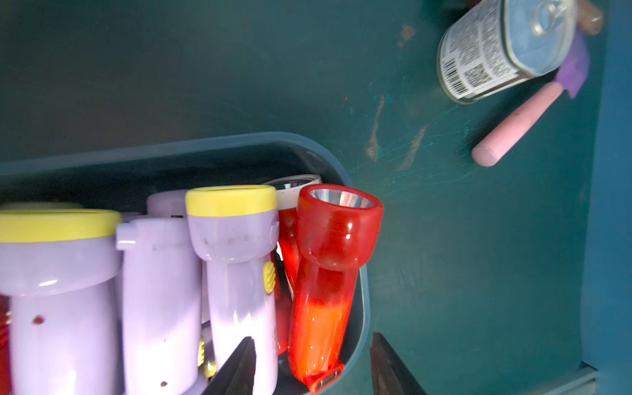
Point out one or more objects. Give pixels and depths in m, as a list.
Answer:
- red flashlight [328, 274]: 0.117 m

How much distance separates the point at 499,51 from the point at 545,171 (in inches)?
7.61

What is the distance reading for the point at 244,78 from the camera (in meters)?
0.176

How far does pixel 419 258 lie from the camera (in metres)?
0.241

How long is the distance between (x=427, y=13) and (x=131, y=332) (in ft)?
1.055

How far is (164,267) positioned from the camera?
0.114 m

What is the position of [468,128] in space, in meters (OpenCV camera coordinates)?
(0.167, -0.080, 0.237)

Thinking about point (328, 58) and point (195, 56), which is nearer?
point (195, 56)

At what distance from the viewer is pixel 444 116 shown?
0.227 m

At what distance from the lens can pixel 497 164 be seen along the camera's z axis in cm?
25.3

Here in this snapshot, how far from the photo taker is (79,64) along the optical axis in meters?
0.149

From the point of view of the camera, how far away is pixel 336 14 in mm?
188

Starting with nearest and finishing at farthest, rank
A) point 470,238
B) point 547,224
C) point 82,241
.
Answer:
point 82,241, point 470,238, point 547,224

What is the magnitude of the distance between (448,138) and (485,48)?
7.5 centimetres

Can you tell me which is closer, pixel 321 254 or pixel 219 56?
pixel 321 254

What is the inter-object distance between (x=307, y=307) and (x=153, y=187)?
14.2 cm

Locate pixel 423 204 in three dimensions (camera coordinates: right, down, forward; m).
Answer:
(0.118, -0.004, 0.233)

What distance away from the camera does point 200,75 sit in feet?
0.551
